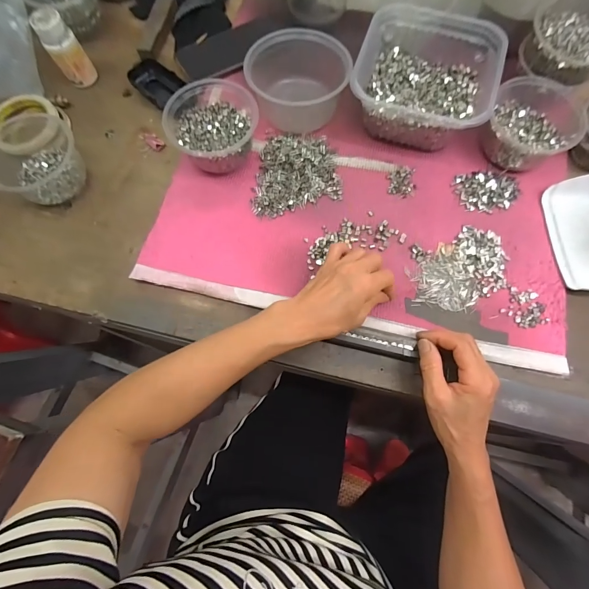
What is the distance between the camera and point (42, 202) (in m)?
0.449

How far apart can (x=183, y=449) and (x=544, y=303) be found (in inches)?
33.92

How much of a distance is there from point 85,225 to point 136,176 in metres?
0.096

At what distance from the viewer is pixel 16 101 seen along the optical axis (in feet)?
1.628

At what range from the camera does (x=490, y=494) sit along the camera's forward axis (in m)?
0.306

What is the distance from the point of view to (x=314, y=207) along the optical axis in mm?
441

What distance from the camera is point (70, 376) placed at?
2.916ft

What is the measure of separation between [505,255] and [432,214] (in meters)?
0.103

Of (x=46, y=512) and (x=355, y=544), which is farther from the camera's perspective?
(x=355, y=544)

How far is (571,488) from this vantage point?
0.817 metres

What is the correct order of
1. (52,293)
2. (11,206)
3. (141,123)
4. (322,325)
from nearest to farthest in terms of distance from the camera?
(322,325) < (52,293) < (11,206) < (141,123)

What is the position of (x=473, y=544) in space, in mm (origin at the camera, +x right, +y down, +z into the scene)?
(171, 238, 294)

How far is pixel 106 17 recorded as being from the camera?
1.851 ft

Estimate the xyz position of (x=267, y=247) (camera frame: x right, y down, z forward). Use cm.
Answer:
(-3.4, -6.0, 42.6)

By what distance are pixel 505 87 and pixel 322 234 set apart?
0.994 ft

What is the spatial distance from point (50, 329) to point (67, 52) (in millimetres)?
886

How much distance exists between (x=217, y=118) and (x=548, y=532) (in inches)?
29.91

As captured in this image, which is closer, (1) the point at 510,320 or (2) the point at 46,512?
(2) the point at 46,512

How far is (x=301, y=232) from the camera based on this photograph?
16.91 inches

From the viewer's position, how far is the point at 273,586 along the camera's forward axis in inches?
9.47

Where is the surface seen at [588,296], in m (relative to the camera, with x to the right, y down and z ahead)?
(0.353, 0.003, 0.384)

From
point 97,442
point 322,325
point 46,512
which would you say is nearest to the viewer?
point 46,512

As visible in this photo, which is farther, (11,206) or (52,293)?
(11,206)
